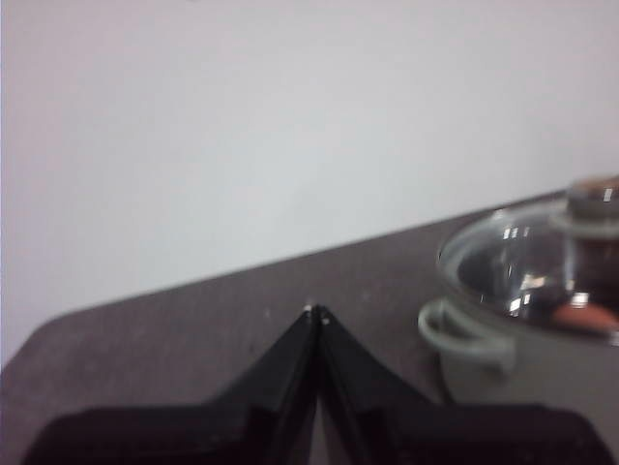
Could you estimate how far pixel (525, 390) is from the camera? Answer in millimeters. 284 mm
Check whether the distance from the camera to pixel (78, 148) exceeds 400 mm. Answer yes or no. yes
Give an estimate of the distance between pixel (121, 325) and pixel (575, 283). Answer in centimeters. 61.1 cm
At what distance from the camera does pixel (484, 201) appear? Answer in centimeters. 88.3 cm
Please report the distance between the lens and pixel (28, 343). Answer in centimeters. 67.5 cm
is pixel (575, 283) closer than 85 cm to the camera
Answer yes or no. yes
